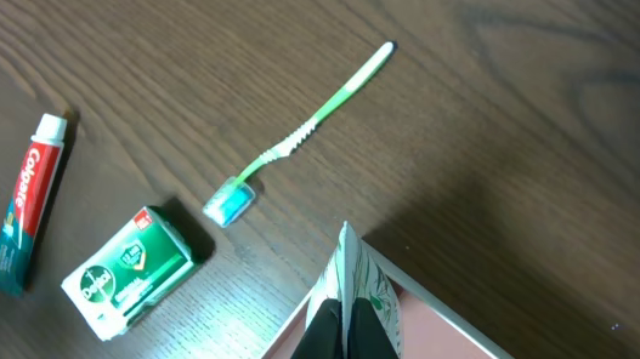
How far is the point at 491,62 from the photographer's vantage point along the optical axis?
0.942 ft

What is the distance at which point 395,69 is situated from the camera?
29.9cm

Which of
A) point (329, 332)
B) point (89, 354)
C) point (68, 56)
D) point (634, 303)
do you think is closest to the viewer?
point (329, 332)

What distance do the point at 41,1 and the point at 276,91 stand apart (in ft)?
0.758

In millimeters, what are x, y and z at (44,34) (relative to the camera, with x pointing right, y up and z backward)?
(-238, 126, -355)

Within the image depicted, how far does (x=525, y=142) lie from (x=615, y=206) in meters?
0.075

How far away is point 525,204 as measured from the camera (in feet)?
0.888

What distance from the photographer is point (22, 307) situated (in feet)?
1.070

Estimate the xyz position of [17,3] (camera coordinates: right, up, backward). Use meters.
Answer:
(-0.265, 0.156, -0.364)

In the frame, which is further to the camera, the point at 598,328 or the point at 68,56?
the point at 68,56

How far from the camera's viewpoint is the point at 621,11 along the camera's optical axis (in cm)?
27.6

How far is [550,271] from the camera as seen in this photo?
0.860 feet

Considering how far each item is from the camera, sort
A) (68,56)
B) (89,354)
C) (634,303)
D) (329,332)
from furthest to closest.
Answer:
(68,56) → (89,354) → (634,303) → (329,332)

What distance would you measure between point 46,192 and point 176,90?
0.428 ft

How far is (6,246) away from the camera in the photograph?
12.55 inches

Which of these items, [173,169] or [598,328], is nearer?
[598,328]

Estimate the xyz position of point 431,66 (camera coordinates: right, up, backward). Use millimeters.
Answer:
(85, 86, -294)

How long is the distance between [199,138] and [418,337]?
22.4cm

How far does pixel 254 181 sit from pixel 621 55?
28.5cm

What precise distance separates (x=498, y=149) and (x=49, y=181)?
347mm

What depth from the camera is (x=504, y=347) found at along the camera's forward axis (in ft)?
0.856

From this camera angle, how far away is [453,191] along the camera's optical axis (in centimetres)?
28.1

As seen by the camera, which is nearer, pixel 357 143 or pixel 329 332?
pixel 329 332
